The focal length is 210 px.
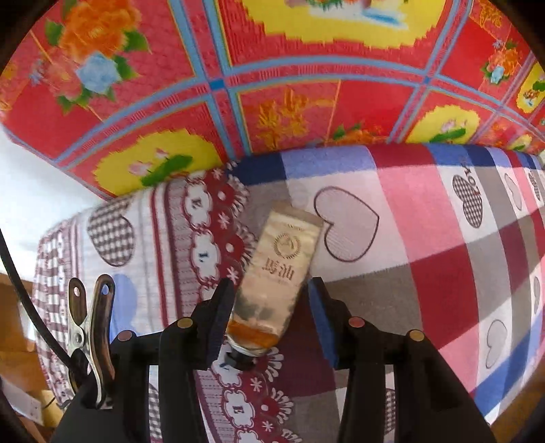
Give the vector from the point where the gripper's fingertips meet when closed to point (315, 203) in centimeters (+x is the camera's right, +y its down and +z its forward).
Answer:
(2.6, -5.2, 0.4)

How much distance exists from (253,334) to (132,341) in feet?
0.20

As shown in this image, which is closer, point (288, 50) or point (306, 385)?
point (288, 50)

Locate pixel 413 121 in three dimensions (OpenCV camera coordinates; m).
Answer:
(0.108, -0.083, 0.121)

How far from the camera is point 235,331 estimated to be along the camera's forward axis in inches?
3.87

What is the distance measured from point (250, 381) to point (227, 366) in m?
0.02

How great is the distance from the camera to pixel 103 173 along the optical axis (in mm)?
105

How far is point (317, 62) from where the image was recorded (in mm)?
74

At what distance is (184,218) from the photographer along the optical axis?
134mm

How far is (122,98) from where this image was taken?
0.208ft

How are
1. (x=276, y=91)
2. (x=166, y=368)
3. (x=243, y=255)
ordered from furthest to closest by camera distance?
(x=243, y=255)
(x=276, y=91)
(x=166, y=368)

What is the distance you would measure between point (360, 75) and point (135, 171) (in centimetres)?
15.2

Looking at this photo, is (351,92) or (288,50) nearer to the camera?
(288,50)

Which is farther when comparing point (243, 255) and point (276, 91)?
point (243, 255)

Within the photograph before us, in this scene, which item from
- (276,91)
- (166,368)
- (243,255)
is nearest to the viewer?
(166,368)

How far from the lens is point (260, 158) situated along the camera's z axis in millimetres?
144

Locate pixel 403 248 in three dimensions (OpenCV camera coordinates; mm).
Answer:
(87, 13, 121)

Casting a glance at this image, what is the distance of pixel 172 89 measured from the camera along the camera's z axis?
0.07m

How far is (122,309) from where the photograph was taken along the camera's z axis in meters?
0.12

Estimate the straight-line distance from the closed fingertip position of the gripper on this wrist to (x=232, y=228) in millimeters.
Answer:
45

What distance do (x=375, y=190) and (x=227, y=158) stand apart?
10.5 centimetres

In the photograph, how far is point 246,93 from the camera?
0.288 ft

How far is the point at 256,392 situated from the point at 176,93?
0.557ft

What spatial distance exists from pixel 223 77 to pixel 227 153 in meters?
0.06

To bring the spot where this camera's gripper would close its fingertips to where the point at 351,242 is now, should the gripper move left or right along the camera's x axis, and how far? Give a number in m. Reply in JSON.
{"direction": "right", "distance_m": 0.047}

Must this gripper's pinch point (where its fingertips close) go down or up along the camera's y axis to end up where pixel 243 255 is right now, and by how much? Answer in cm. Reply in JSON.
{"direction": "up", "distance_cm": 2.0}

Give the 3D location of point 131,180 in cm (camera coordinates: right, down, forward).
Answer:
(-10.4, -3.5, 12.5)
